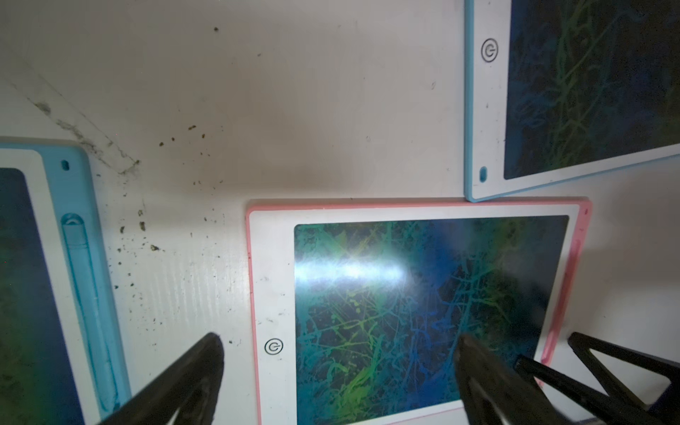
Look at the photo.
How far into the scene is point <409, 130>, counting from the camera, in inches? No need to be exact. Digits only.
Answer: 6
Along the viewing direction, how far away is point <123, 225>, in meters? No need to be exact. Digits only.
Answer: 0.14
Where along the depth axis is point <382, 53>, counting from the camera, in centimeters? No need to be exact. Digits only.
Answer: 15
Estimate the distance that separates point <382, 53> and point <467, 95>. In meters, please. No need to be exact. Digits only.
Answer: 0.07
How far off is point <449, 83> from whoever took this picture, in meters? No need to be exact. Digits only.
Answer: 0.16
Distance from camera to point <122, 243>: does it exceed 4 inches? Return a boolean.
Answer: true
